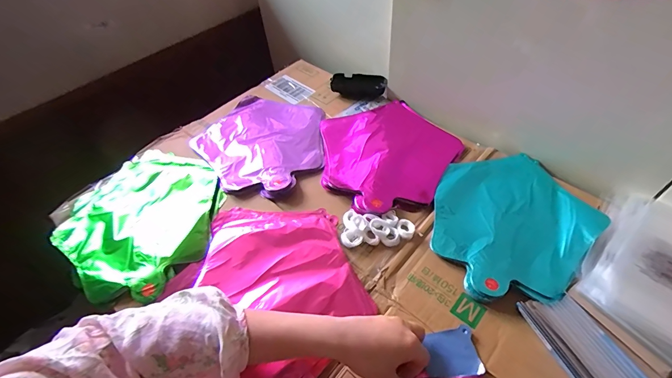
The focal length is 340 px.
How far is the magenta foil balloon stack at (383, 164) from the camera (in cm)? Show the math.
Opposite edges: (323, 147), (465, 147)
Actual size ≈ 24.1 cm
Size in the image = 465 - 323 = 142 px
Depth = focal length × actual size / size in the image = 340 × 24.1 / 142 = 57.7 cm
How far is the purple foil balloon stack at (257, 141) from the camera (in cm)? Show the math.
Opposite edges: (189, 146), (323, 146)
Actual size ≈ 23.9 cm
Size in the image = 323 - 189 = 134 px
Depth = focal length × actual size / size in the image = 340 × 23.9 / 134 = 60.6 cm
